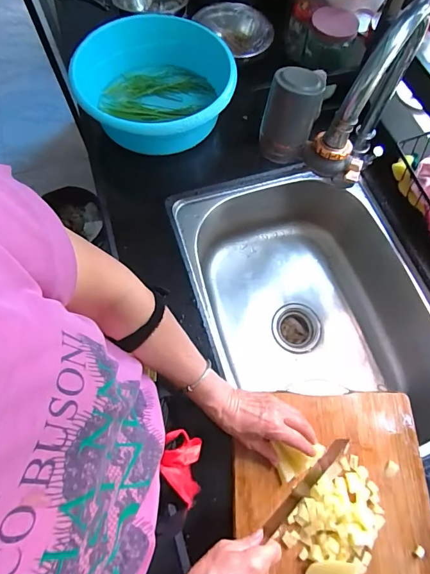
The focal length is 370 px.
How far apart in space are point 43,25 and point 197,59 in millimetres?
619

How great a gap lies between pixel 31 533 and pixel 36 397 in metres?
0.070

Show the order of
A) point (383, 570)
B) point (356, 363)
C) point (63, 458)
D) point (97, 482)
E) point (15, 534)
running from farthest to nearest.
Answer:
point (356, 363)
point (383, 570)
point (97, 482)
point (63, 458)
point (15, 534)

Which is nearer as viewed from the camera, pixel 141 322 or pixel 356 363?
pixel 141 322

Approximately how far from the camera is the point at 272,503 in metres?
0.541

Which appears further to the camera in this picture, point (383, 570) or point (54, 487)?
point (383, 570)

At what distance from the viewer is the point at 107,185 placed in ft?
2.670

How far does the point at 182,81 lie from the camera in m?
0.806

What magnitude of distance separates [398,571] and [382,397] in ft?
0.698

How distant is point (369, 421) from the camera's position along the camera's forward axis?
58.5 centimetres

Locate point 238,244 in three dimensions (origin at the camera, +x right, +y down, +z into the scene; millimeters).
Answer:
(57, -106, 904)

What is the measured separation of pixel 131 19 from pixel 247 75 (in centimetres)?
30.0

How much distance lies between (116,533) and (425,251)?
0.672 metres

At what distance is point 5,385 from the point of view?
0.209 m

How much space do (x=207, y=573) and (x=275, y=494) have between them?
171 mm

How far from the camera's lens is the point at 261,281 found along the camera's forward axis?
898 mm

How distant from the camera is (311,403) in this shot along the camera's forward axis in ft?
1.939

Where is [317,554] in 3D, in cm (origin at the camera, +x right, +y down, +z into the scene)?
(13.3, 34.0, 51.6)

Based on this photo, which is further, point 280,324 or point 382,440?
point 280,324

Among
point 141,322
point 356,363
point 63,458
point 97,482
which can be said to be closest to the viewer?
point 63,458

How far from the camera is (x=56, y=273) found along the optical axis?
30.0cm

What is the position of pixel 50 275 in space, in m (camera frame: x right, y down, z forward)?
(-0.127, -0.010, 0.295)

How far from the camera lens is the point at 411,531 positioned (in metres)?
0.534
